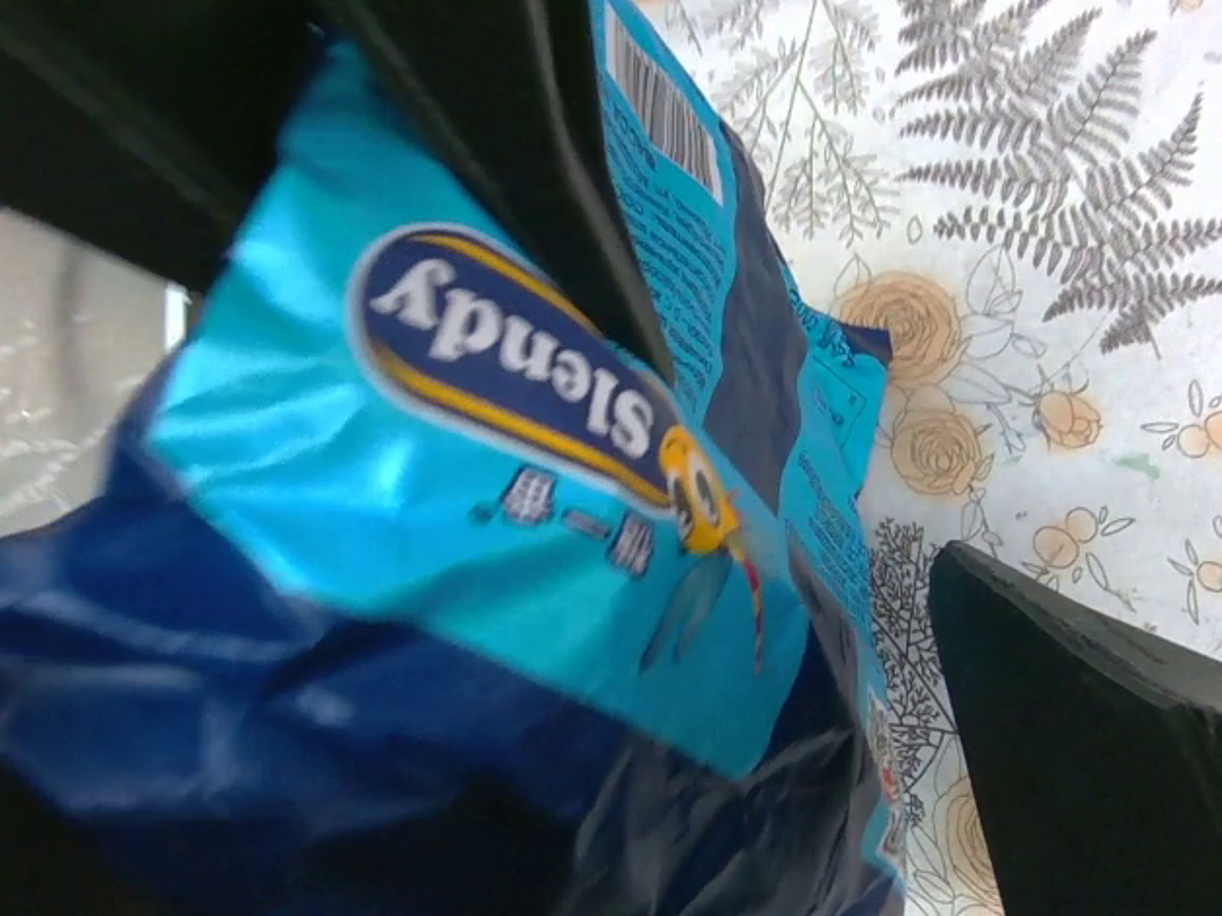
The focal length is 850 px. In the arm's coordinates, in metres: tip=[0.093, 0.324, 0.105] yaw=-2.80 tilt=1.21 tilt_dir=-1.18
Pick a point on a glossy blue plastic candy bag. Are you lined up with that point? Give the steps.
Glossy blue plastic candy bag: pixel (425, 653)
Going straight down, the gripper lands at: (685, 561)
Offset right in the picture ≈ -0.006 m
Offset up in the picture ≈ -0.024 m
Picture right, in the arm's axes = (cos(yaw), sin(yaw)) = (cos(-2.80), sin(-2.80)) = (-0.942, -0.335)
Picture up, in the arm's axes = (-sin(yaw), cos(yaw)) = (0.335, -0.942)
Move = offset right × picture right + offset up × picture up = -0.006 × (-0.942, -0.335) + (-0.024) × (0.335, -0.942) = (-0.002, 0.025) m
Target = tip + move = (0.093, 0.324) + (-0.002, 0.025) = (0.091, 0.349) m
Length of the move = √((-0.002)² + 0.025²) = 0.025 m
Lined up (within 0.02 m)? 0.025 ≥ 0.02, so no
